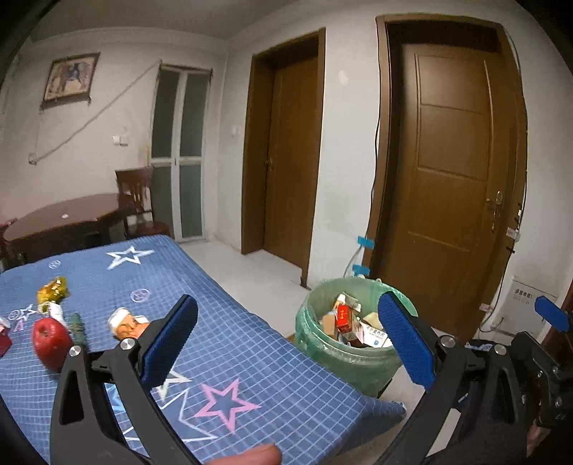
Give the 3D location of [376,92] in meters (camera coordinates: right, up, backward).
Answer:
(0.596, 0.988, -1.170)

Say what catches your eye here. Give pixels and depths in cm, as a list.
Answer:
- tabletop [251, 358]: 24.2 cm

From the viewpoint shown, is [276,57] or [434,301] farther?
[276,57]

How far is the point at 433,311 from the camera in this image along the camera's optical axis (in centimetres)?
132.4

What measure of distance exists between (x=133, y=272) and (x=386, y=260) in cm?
159.7

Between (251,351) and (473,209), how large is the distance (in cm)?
148.0

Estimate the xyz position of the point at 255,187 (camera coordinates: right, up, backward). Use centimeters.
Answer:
(-35.9, 55.2, -233.5)

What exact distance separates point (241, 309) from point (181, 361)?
0.13 m

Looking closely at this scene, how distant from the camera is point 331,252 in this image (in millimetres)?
1702

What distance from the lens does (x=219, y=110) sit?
7.676ft

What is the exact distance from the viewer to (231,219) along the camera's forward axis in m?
2.56

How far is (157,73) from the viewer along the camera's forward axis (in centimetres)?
158.0

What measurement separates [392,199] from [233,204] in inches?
68.14

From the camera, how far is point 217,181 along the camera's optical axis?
2.62m

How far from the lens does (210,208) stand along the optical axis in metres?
2.69

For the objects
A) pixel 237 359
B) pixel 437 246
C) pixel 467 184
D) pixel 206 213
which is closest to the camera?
pixel 237 359

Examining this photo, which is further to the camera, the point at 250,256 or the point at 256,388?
the point at 250,256

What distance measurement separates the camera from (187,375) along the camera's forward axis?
0.20m
